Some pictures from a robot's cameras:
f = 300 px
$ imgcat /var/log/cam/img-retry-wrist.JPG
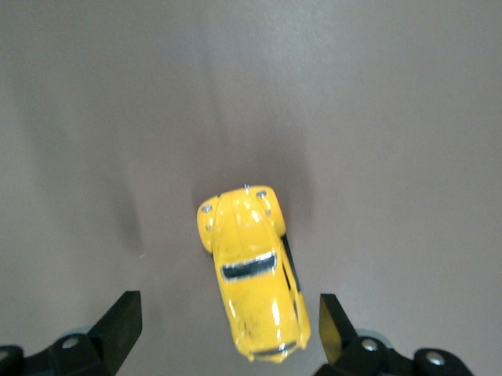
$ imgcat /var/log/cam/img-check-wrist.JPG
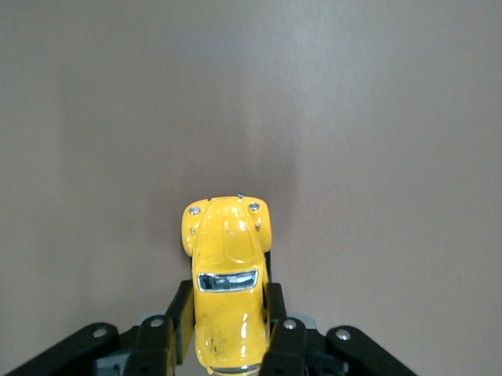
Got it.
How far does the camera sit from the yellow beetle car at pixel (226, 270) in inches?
5.6 in
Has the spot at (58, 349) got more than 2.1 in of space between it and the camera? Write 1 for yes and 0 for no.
1
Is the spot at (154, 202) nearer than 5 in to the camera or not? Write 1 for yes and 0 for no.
0
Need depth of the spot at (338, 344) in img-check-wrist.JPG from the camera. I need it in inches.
4.1 in
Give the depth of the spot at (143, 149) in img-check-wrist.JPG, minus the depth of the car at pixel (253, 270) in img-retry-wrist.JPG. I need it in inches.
0.9 in
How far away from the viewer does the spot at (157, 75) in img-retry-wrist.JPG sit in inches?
6.8 in
